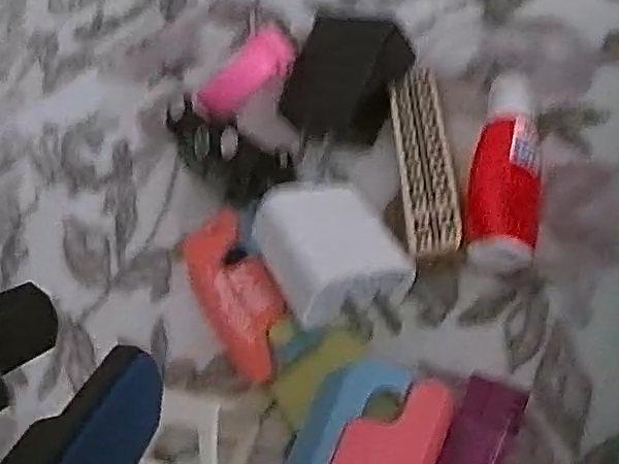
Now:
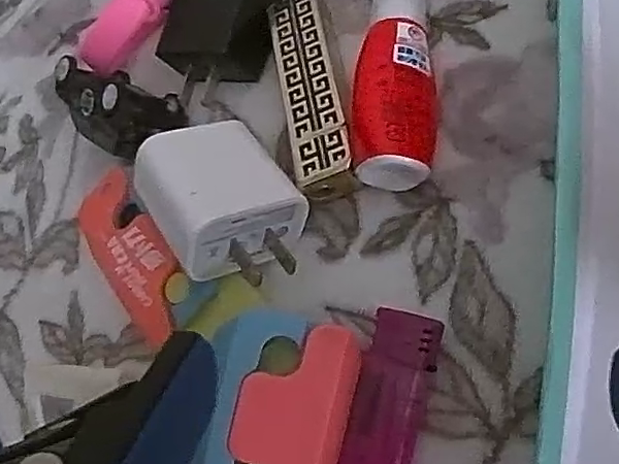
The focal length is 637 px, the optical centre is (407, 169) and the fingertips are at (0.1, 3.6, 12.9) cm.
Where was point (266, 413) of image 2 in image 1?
[364, 455]
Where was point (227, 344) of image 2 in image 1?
[336, 390]
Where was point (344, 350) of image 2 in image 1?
[441, 406]
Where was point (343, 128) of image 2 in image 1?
[456, 209]
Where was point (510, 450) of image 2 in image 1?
out of view
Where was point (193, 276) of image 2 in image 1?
[303, 324]
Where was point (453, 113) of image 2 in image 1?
[552, 207]
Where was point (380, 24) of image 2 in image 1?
[498, 119]
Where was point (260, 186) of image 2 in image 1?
[377, 252]
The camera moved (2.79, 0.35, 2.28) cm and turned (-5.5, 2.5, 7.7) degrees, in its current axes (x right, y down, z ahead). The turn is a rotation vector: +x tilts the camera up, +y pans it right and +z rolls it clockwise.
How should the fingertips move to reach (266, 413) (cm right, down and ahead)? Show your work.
In image 1: (364, 455)
Lens distortion: too large to triangulate
Depth by eye ~ 15.9 cm
Right of the camera ~ -3.8 cm
Down from the camera ~ 6.5 cm
Offset = (right, down, depth) - fingertips = (-3.8, 6.5, 15.9) - (0.1, 3.6, 12.9) = (-3.9, 2.9, 3.0) cm
Would closing now pinch that exact spot? no
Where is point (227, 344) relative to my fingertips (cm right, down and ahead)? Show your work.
In image 1: (336, 390)
Lens distortion: too large to triangulate
Depth by eye ~ 16.5 cm
Right of the camera ~ -4.9 cm
Down from the camera ~ 4.8 cm
Offset = (right, down, depth) - fingertips = (-4.9, 4.8, 16.5) - (0.1, 3.6, 12.9) = (-5.0, 1.2, 3.6) cm
Would closing now pinch that exact spot? no
